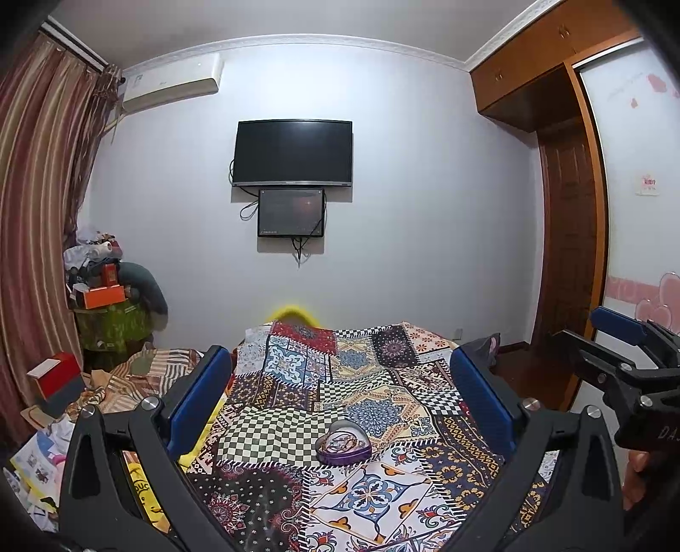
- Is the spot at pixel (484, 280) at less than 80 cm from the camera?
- nope
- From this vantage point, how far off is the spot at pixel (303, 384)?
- 0.690 m.
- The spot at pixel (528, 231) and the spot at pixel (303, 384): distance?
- I get 2.160 m.
